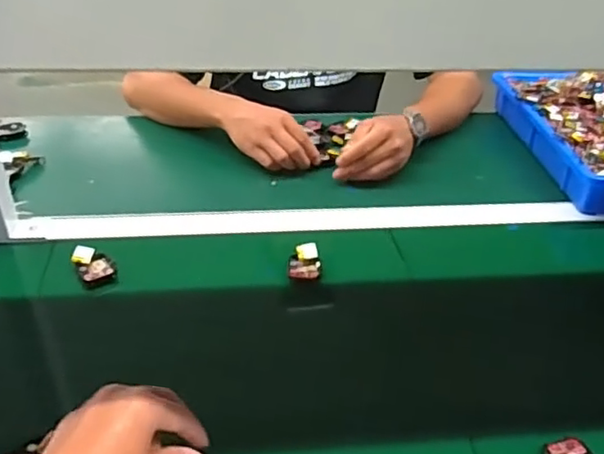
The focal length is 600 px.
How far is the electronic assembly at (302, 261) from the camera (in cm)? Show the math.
Edge pixels: (304, 243), (304, 280)
Physical span ≈ 4.2 cm
Span in pixels = 280 − 243 = 37 px
Distance = focal length × physical span / span in pixels = 600 × 4.2 / 37 = 68.1 cm
